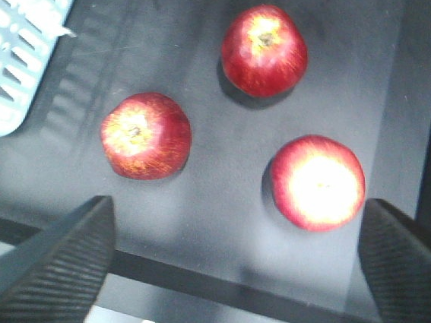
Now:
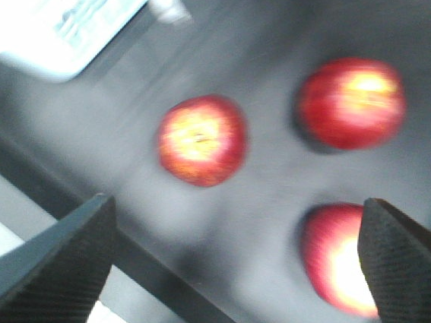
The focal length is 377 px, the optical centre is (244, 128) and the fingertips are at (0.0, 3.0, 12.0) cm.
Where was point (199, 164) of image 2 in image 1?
[141, 155]
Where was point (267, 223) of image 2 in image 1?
[239, 187]
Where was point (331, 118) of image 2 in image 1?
[248, 70]
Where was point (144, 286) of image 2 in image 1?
[150, 282]
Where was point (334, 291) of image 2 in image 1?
[302, 215]
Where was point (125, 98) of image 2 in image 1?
[71, 131]
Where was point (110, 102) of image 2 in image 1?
[59, 140]
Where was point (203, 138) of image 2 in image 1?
[135, 132]
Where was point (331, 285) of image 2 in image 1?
[298, 211]
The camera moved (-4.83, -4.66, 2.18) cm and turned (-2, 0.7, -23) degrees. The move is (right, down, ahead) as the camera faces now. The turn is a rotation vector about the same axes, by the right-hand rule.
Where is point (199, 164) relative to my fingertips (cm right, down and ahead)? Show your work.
Match in image 1: (141, 155)
Lens distortion: small
Without the rotation = (141, 155) rotated by (2, -0.7, 23) degrees = (136, 99)
Parallax in y = 99 - 164 = -65 px
Pixels from centre = 99 - 128 = -29 px
Depth = (focal length · move down - pixels from centre · move ahead) / parallax = (377 · (-4.66) - (-29) · 2.18) / (-65) = (-1756.82 - (-63.22)) / (-65) = -1693.6 / (-65) = 26.1 cm
Right of the camera = (x - centre x) · depth / focal length = (199 - 244) · 26.1 / 377 = -3.1 cm
Down from the camera = (y - centre y) · depth / focal length = (164 - 128) · 26.1 / 377 = 2.5 cm
From the fingertips = (right, down, depth) - fingertips = (-3.1, 2.5, 26.1) - (0.0, 3.0, 12.0) = (-3.1, -0.5, 14.1) cm
Between the fingers? no
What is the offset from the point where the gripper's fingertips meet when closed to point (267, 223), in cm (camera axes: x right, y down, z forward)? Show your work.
Match in image 1: (239, 187)
Lens distortion: small
Without the rotation = (239, 187) rotated by (2, -0.7, 23) degrees = (215, 166)
Parallax in y = 166 - 223 = -57 px
Pixels from centre = 166 - 128 = 38 px
Depth = (focal length · move down - pixels from centre · move ahead) / parallax = (377 · (-4.66) - 38 · 2.18) / (-57) = (-1756.82 - 82.84) / (-57) = -1839.66 / (-57) = 32.3 cm
Right of the camera = (x - centre x) · depth / focal length = (267 - 244) · 32.3 / 377 = 2.0 cm
Down from the camera = (y - centre y) · depth / focal length = (223 - 128) · 32.3 / 377 = 8.1 cm
From the fingertips = (right, down, depth) - fingertips = (2.0, 8.1, 32.3) - (0.0, 3.0, 12.0) = (2.0, 5.1, 20.3) cm
Between the fingers? no
